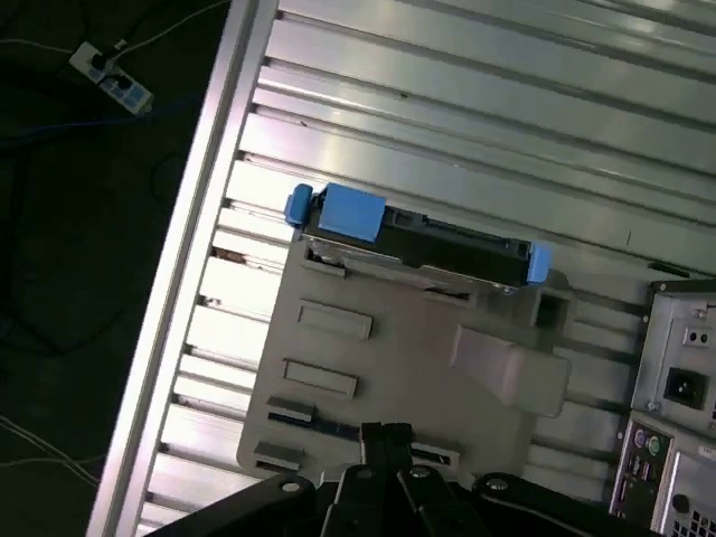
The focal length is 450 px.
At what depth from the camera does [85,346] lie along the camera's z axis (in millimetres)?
1178

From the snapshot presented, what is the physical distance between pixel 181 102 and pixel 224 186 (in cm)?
100.3

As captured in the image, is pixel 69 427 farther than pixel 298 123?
Yes

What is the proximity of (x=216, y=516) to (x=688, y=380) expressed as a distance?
33.9 cm

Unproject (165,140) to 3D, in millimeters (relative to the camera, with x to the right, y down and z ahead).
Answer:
(-515, -360, 1195)

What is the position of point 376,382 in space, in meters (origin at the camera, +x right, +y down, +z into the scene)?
(0.016, 0.083, 0.340)

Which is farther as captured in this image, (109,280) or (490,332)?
(109,280)

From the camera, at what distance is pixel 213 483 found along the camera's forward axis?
0.34m

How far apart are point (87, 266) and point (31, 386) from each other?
352 millimetres

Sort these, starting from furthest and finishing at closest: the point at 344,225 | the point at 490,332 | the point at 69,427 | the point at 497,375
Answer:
the point at 69,427, the point at 490,332, the point at 497,375, the point at 344,225

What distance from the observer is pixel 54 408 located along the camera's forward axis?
1.17 metres

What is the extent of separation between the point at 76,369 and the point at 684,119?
1.36 meters

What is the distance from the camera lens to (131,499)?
34.3 centimetres

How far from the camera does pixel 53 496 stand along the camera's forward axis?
1.17m

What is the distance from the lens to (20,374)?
1171mm

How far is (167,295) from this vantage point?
34.9 cm

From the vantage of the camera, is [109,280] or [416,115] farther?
[109,280]

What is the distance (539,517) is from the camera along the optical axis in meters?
0.10

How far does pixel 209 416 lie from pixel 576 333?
29.7cm

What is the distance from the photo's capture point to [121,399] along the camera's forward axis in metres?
1.18

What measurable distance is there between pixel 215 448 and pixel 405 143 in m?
0.28

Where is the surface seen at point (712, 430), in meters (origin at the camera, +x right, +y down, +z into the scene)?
(0.230, 0.101, 0.283)

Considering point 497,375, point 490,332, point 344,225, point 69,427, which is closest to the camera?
point 344,225
